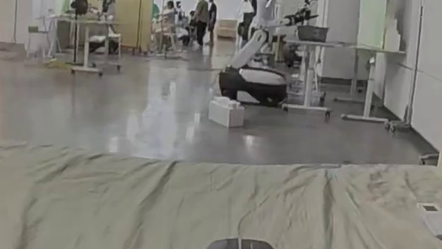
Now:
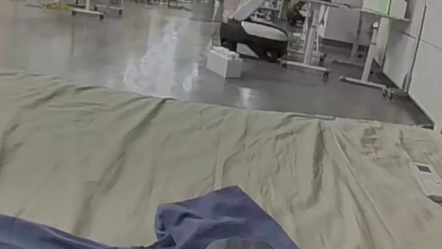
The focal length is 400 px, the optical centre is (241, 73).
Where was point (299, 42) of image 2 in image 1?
[298, 83]
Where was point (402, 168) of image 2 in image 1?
[409, 210]
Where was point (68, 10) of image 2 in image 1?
[67, 68]
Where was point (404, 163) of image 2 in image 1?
[411, 204]
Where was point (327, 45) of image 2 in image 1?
[326, 84]
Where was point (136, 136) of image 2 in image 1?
[151, 203]
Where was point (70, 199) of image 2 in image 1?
out of view
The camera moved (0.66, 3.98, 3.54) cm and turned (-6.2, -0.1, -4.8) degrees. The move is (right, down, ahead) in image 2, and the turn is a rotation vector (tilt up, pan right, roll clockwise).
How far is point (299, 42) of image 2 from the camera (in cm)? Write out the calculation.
Same point in image 1: (298, 83)
Lens distortion: small
With the camera's turn undone = (298, 83) rotated by (6.2, 0.1, 4.8) degrees = (300, 44)
Shift in y = 44 − 42 = 2 px, too small to triangulate
Estimated depth ≈ 507.0 cm
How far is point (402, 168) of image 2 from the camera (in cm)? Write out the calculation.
Same point in image 1: (409, 210)
Lens distortion: too large to triangulate
Estimated depth ≈ 78.0 cm
